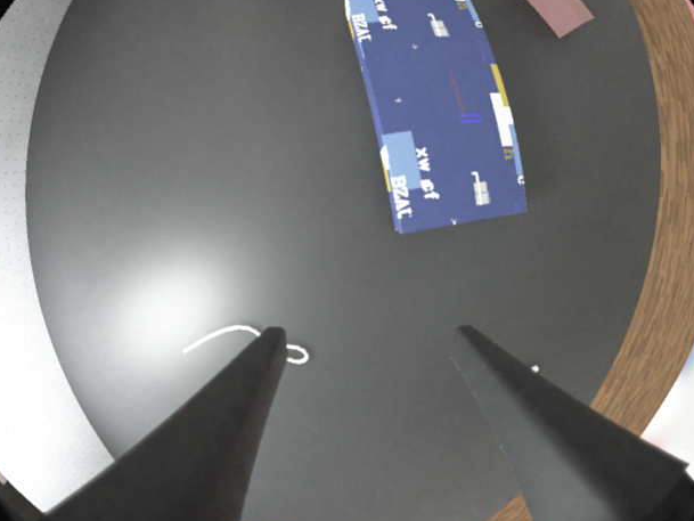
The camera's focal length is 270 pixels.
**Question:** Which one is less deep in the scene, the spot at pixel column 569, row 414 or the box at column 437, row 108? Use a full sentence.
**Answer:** Between the spot at pixel column 569, row 414 and the box at column 437, row 108, the lens is nearest to the spot at pixel column 569, row 414.

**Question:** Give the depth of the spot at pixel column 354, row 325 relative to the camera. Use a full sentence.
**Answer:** The distance from the camera to the spot at pixel column 354, row 325 is 0.213 m.

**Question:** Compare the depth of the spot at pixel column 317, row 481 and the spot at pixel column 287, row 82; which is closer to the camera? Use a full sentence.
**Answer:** The spot at pixel column 317, row 481 and the spot at pixel column 287, row 82 differ in depth, and the closer of them is the spot at pixel column 287, row 82.

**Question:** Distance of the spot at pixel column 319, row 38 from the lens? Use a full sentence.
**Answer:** The spot at pixel column 319, row 38 has a depth from the camera of 0.157 m.

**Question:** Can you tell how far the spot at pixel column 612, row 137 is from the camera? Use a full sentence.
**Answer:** Looking through the camera, the spot at pixel column 612, row 137 is about 0.156 m away.

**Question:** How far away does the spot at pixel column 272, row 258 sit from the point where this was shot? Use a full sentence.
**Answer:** The depth at the spot at pixel column 272, row 258 is 0.202 m.

